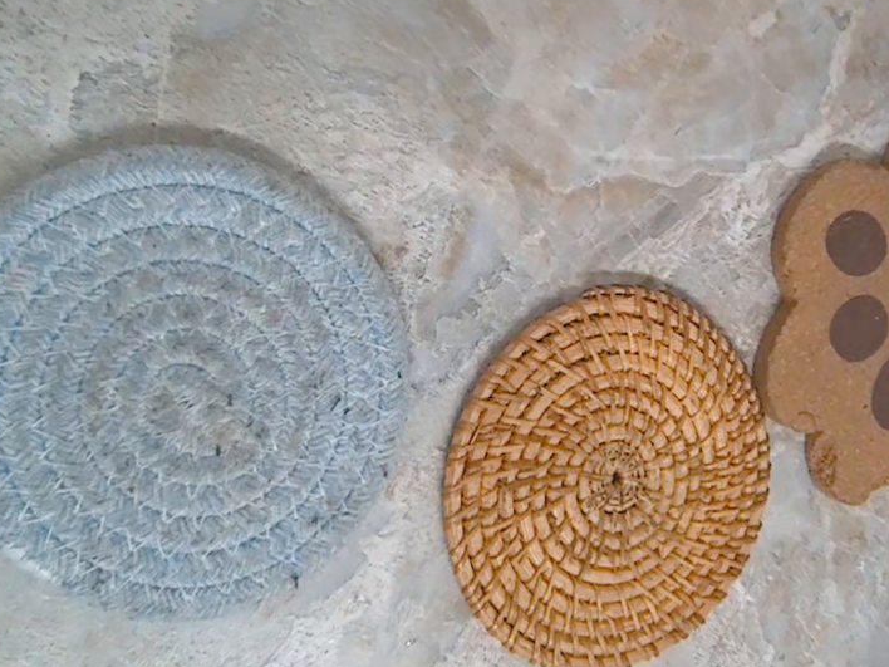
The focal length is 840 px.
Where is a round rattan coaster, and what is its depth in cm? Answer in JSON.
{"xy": [603, 493], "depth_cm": 24.4}
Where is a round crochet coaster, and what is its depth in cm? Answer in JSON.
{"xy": [167, 336], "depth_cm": 19.6}
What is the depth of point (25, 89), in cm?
18.5
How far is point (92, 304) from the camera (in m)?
0.189
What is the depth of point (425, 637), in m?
0.230
